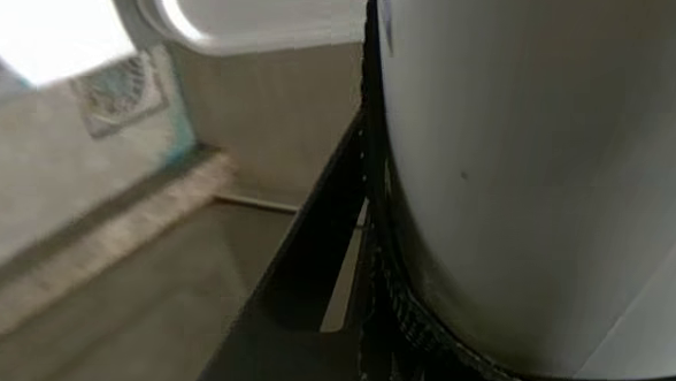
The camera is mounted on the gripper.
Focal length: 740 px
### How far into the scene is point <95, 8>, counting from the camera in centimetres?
39.1 centimeters.

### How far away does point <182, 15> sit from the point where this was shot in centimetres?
37.7 centimeters.

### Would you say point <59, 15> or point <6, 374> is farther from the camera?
Point <6, 374>.

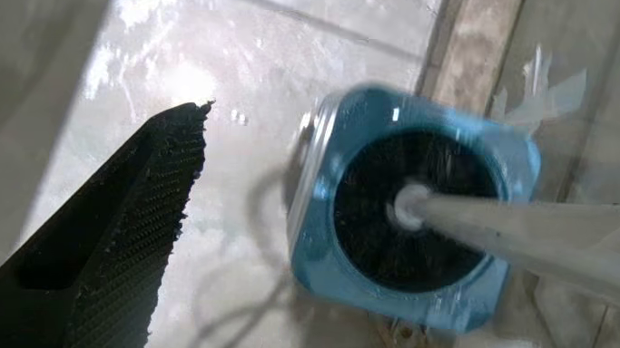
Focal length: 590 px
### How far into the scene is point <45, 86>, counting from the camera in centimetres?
41.5 centimeters.

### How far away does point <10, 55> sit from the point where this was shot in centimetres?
41.2 centimeters.

